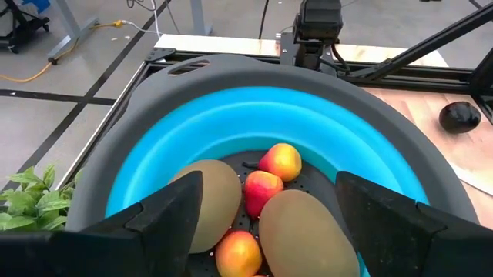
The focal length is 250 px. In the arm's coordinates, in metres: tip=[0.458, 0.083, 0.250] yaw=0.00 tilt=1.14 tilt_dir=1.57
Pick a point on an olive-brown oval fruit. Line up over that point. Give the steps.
Olive-brown oval fruit: at (306, 247)
Spot straight below the gripper: (266, 238)
Offset right in the image ≈ 0.022 m
Offset up in the image ≈ -0.008 m
Image right, in the arm's axes = (cos(yaw), sin(yaw)) = (cos(0.00), sin(0.00)) = (1.000, 0.000)
Image up, in the arm's axes = (-sin(yaw), cos(yaw)) = (0.000, 1.000)
Move = offset right * image right + offset up * image up = 0.022 * (1.000, 0.000) + (-0.008) * (0.000, 1.000) = (0.022, -0.008) m
Target = tip + move = (0.458, 0.083) + (0.022, -0.008) = (0.480, 0.075) m
Distance to move = sqrt(0.022^2 + (-0.008)^2) = 0.023 m
Lined up before moving (within 0.02 m)? 0.023 >= 0.02, so no
